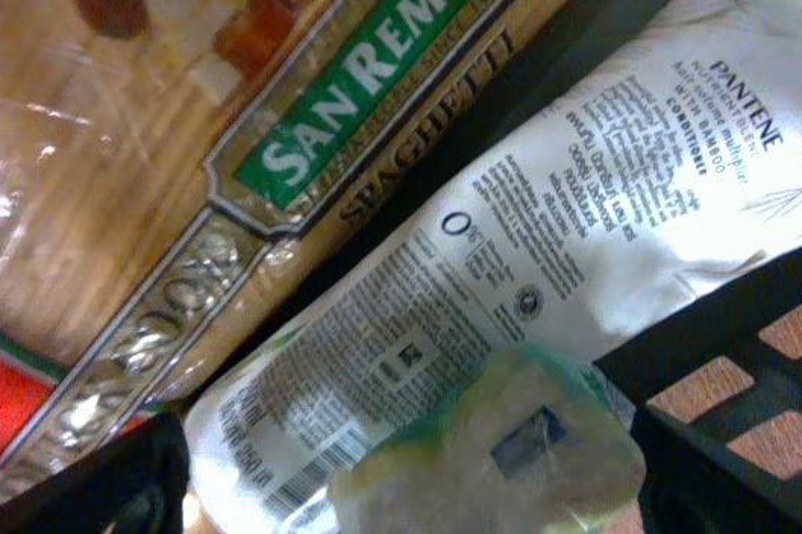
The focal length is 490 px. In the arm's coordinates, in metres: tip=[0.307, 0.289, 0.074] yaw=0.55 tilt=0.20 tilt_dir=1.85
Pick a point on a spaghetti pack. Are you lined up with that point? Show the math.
Spaghetti pack: at (228, 185)
Spot straight below the gripper: (404, 416)
Offset right in the image ≈ -0.034 m
Offset up in the image ≈ 0.046 m
Image right, in the arm's axes = (cos(yaw), sin(yaw)) = (cos(0.55), sin(0.55)) = (0.853, 0.523)
Image up, in the arm's axes = (-sin(yaw), cos(yaw)) = (-0.523, 0.853)
Move = offset right · image right + offset up · image up = -0.034 · (0.853, 0.523) + 0.046 · (-0.523, 0.853) = (-0.053, 0.021) m
New position = tip + move = (0.307, 0.289) + (-0.053, 0.021) = (0.254, 0.310) m
Length of the move = √((-0.053)² + 0.021²) = 0.057 m
Lined up (within 0.02 m)? 0.057 ≥ 0.02, so no
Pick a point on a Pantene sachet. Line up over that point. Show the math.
Pantene sachet: at (607, 201)
Spot straight below the gripper: (404, 416)
Offset right in the image ≈ 0.042 m
Offset up in the image ≈ 0.044 m
Image right, in the arm's axes = (cos(yaw), sin(yaw)) = (cos(0.55), sin(0.55)) = (0.853, 0.523)
Image up, in the arm's axes = (-sin(yaw), cos(yaw)) = (-0.523, 0.853)
Move = offset right · image right + offset up · image up = 0.042 · (0.853, 0.523) + 0.044 · (-0.523, 0.853) = (0.013, 0.059) m
New position = tip + move = (0.307, 0.289) + (0.013, 0.059) = (0.320, 0.348) m
Length of the move = √(0.013² + 0.059²) = 0.060 m
Already lined up (within 0.02 m)? 0.060 ≥ 0.02, so no
